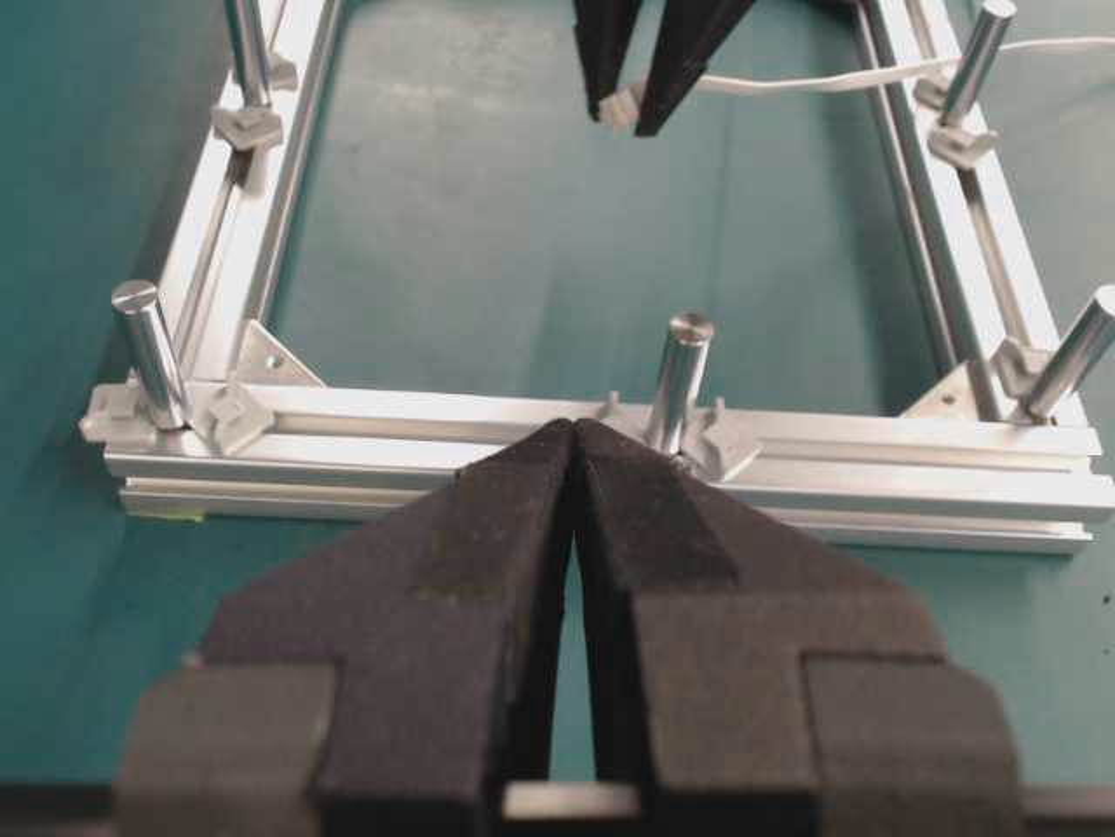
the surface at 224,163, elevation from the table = 1.1 inches
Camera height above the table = 11.6 inches
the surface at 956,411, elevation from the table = 0.8 inches
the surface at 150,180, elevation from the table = 0.0 inches
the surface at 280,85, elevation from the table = 1.2 inches
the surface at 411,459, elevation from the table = 1.0 inches
